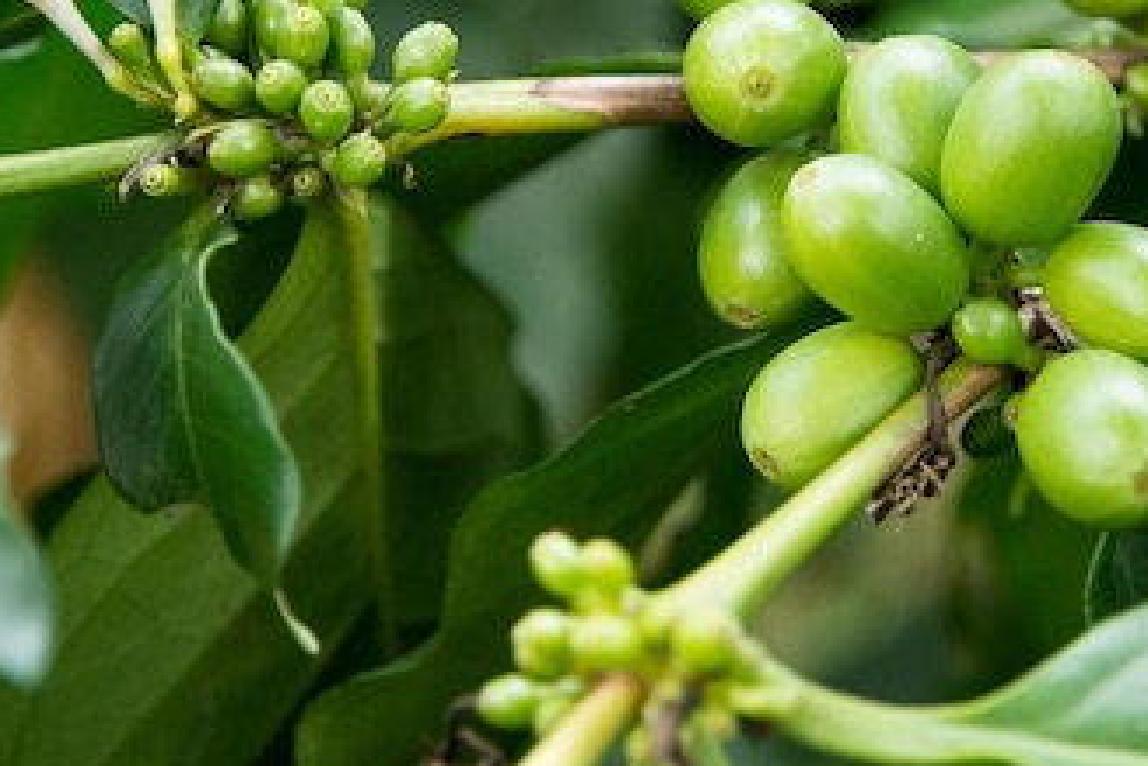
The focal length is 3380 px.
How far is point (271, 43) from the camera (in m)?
0.256
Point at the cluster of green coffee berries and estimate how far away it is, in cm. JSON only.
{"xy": [918, 222], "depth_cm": 24.7}
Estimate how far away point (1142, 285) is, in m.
0.248
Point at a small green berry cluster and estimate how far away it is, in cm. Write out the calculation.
Pixel: (295, 92)
Edges: (134, 173), (456, 43)
Size in pixels = √((456 − 134)² + (173 − 43)²) = 347 px
Actual size ≈ 2.6 cm
Distance = focal length × actual size ÷ size in pixels = 3380 × 2.6 ÷ 347 = 25.3 cm
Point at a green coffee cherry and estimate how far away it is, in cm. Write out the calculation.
Pixel: (1030, 148)
Edges: (974, 236), (1083, 61)
Size in pixels = √((1083 − 974)² + (236 − 61)²) = 206 px
Actual size ≈ 1.5 cm
Distance = focal length × actual size ÷ size in pixels = 3380 × 1.5 ÷ 206 = 24.6 cm
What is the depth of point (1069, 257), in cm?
25.4
